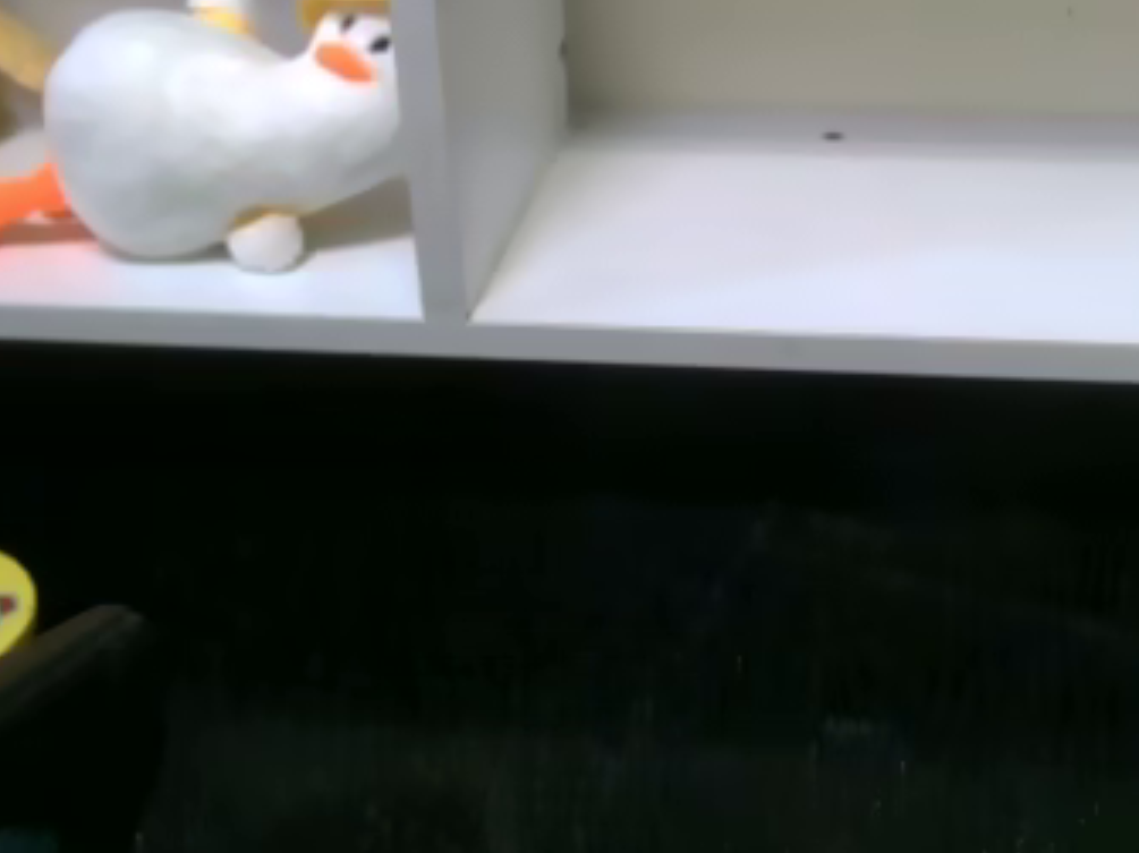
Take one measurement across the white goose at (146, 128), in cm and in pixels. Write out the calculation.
True span: about 7.2 cm
Edge pixels: (146, 11), (146, 253)
Span in pixels = 253 - 11 = 242 px
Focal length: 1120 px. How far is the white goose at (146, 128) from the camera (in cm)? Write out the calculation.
Depth = focal length * true span / span in pixels = 1120 * 7.2 / 242 = 33.3 cm
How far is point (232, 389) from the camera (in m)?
0.46
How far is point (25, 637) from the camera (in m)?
0.32
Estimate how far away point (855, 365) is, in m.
0.31
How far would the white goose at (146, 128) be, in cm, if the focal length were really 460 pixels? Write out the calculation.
Depth = focal length * true span / span in pixels = 460 * 7.2 / 242 = 13.7 cm
